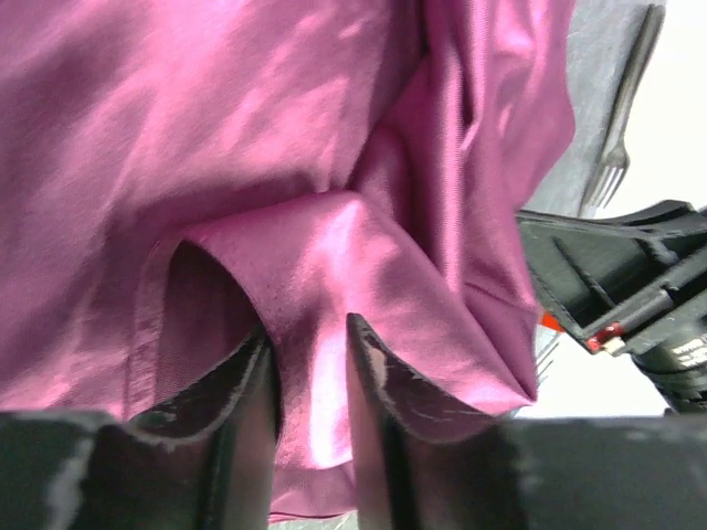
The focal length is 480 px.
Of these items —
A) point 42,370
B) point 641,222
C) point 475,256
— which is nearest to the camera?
point 42,370

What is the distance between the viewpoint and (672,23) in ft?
1.82

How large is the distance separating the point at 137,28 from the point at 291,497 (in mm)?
190

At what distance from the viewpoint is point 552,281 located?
277 mm

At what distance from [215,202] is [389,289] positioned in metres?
0.06

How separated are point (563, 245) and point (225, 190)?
20.8cm

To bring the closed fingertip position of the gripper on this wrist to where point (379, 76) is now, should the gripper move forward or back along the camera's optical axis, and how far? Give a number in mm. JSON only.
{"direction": "forward", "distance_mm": 18}

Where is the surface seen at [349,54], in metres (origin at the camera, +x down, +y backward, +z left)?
(-0.068, -0.154, 0.002)

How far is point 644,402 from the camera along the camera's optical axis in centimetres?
66.7

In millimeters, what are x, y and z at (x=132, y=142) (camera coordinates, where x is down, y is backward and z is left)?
(-28, -104, 50)

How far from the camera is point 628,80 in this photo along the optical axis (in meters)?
0.48

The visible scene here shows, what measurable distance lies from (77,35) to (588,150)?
1.551 feet

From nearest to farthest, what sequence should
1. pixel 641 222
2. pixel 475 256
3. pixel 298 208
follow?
pixel 298 208, pixel 475 256, pixel 641 222

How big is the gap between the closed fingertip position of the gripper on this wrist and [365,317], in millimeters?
17

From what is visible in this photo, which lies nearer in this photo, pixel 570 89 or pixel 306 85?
pixel 306 85

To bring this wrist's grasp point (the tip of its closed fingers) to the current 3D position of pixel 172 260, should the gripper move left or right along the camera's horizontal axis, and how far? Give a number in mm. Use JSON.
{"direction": "left", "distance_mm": 35}

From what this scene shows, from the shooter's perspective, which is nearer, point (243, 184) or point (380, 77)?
point (243, 184)

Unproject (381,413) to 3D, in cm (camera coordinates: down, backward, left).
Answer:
(2.3, -7.5, -0.4)

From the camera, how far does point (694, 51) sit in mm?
552

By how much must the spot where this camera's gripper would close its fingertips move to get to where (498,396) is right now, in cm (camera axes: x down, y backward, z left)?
(2.5, -1.4, -6.1)

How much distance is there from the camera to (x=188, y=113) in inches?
4.54

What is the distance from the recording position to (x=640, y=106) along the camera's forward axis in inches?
23.09

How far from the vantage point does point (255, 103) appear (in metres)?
0.13

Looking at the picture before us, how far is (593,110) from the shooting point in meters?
0.43

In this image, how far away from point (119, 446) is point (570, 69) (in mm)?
382

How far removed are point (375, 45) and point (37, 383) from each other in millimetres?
141

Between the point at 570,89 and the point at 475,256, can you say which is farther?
the point at 570,89
